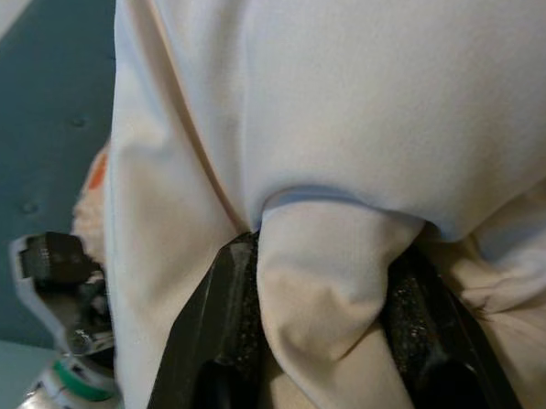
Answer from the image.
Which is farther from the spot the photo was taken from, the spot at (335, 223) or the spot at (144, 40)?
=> the spot at (144, 40)
